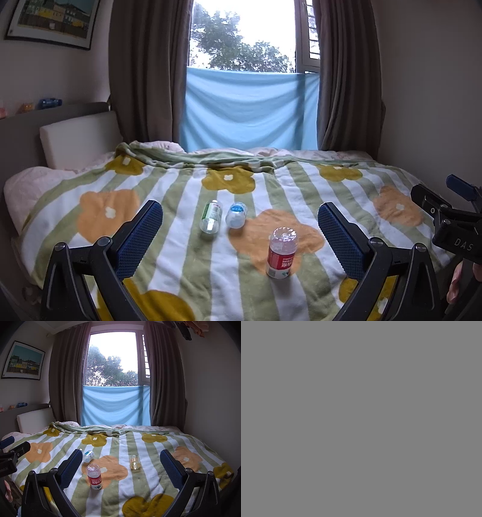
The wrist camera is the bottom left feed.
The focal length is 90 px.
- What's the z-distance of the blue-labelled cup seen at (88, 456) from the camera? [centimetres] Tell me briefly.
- Its depth is about 52.2 cm.
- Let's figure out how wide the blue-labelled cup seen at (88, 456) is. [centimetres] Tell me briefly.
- My estimate is 6.2 cm.
